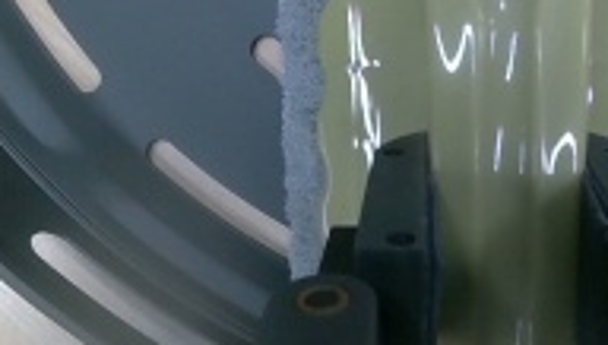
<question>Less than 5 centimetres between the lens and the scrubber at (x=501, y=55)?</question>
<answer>No.</answer>
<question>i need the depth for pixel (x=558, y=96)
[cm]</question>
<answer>8.5 centimetres.</answer>
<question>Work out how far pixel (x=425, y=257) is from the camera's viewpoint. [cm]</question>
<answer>7.5 centimetres.</answer>
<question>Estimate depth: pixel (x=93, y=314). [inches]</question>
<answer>6.8 inches.</answer>
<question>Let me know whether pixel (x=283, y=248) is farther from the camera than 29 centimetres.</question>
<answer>No.</answer>
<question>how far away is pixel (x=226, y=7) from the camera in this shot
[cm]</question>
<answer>18.5 centimetres.</answer>
